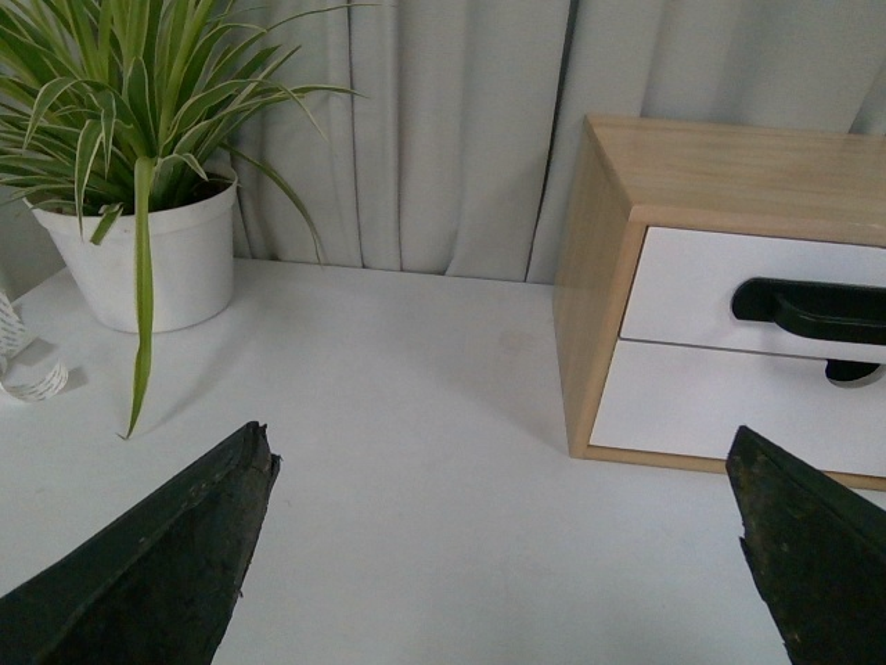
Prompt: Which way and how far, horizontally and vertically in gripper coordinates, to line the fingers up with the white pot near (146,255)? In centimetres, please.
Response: left by 23.3, down by 8.3

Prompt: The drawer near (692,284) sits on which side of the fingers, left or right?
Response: right

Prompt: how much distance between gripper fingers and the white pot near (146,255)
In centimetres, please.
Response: 40.1

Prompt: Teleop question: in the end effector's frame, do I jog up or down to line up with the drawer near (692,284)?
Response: down

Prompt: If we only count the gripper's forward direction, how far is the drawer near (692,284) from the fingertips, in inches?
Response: 9.2

